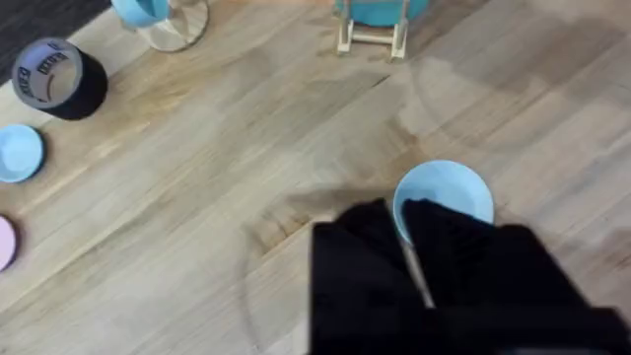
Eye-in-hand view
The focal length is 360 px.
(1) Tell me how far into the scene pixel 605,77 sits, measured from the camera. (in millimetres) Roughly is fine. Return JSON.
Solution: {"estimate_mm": 433}
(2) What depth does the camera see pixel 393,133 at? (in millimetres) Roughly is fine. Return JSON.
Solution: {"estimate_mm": 446}
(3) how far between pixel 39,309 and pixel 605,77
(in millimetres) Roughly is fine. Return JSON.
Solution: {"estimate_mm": 756}
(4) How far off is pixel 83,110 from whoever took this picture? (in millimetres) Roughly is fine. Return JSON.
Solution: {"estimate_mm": 470}
